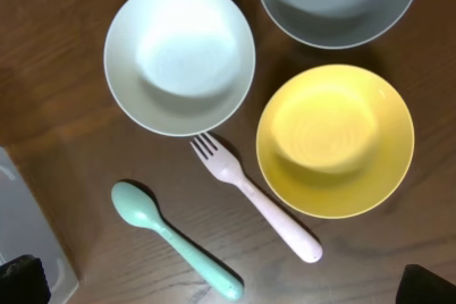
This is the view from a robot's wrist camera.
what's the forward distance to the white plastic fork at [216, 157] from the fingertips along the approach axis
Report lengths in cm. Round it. The white plastic fork at [216, 157] is 23 cm ahead.
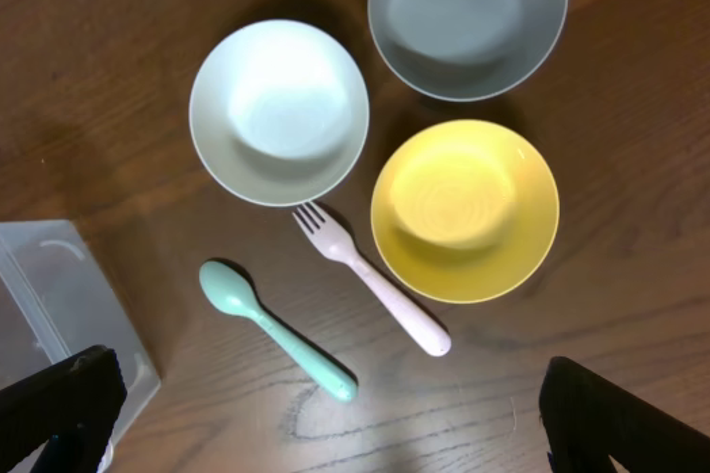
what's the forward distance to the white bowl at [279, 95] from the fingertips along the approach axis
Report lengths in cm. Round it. The white bowl at [279, 95] is 27 cm ahead.
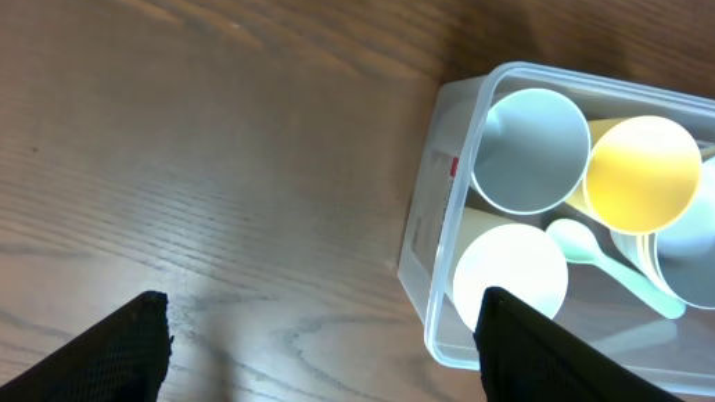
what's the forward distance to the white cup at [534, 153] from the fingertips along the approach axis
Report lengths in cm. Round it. The white cup at [534, 153] is 21 cm ahead.
